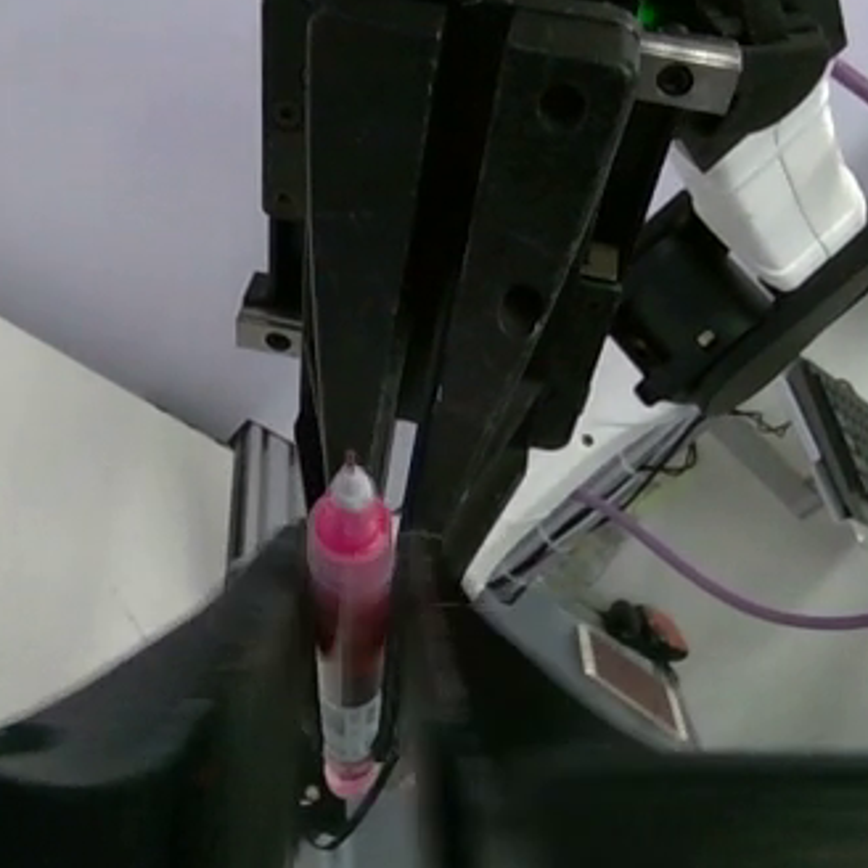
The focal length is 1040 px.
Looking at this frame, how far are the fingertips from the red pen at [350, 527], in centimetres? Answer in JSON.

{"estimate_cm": 3.6}

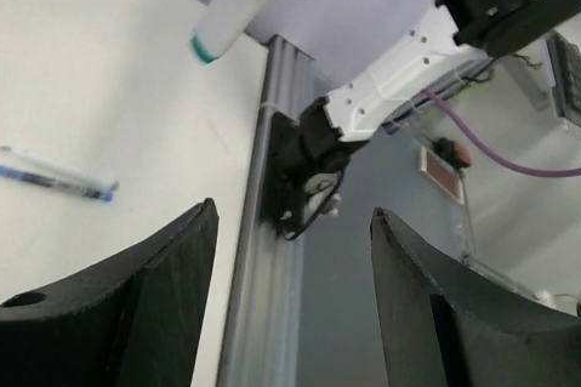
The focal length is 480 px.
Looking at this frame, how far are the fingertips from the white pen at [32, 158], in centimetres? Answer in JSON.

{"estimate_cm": 41.2}

